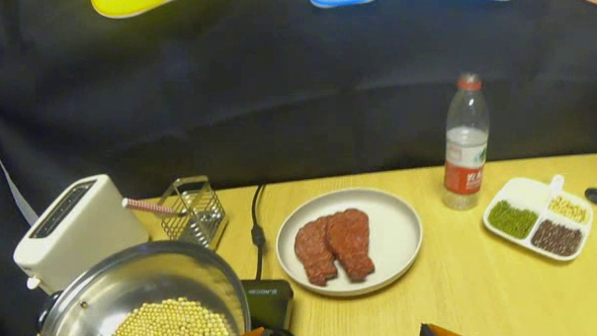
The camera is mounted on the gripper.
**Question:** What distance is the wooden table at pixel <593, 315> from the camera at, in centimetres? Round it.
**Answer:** Approx. 21 cm

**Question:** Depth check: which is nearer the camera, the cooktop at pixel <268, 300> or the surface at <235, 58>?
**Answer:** The cooktop at pixel <268, 300>

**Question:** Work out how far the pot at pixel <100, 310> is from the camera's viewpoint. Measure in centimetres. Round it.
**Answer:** Approx. 26 cm

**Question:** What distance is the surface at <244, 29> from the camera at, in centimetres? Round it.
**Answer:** Approx. 48 cm

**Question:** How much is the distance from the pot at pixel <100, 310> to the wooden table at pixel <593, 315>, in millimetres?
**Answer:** Approx. 565 mm

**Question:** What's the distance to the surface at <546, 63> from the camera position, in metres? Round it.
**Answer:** Approx. 0.41 m

